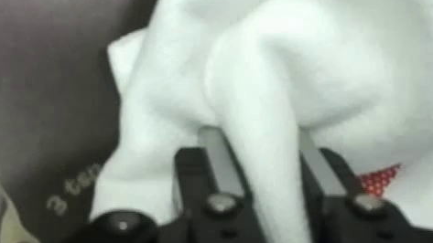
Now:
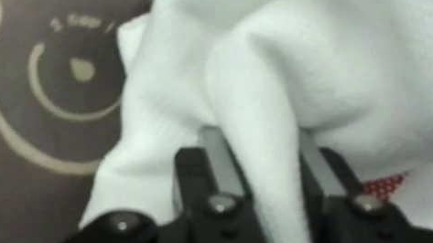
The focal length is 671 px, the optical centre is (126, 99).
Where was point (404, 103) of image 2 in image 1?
moved
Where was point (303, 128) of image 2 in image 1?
moved
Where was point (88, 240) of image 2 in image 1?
on the gripper
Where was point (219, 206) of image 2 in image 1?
on the gripper
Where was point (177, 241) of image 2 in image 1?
on the gripper
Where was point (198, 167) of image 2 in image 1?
on the gripper
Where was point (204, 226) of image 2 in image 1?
on the gripper
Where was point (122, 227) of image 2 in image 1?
on the gripper
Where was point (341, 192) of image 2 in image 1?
on the gripper
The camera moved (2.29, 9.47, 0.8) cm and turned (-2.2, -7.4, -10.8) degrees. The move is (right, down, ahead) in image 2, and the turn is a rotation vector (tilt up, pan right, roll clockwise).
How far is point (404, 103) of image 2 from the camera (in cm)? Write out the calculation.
In image 1: it moved, so can't triangulate
Depth by eye ~ 14.8 cm
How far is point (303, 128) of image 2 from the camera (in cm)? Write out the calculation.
In image 1: it moved, so can't triangulate
Depth by eye ~ 15.9 cm
